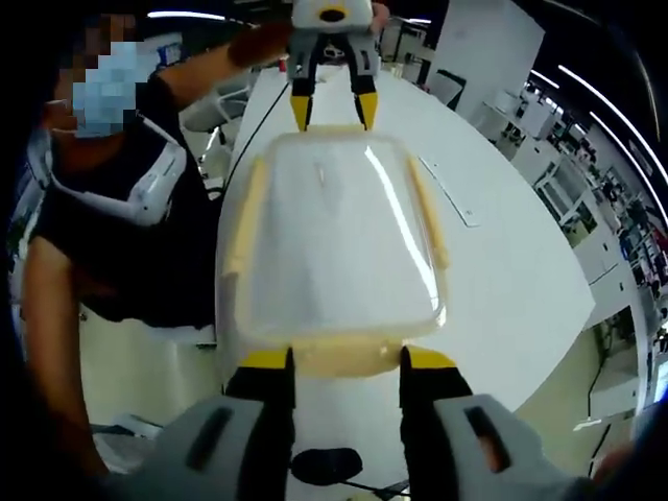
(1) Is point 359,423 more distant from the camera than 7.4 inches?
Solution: yes
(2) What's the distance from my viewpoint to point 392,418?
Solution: 0.263 metres
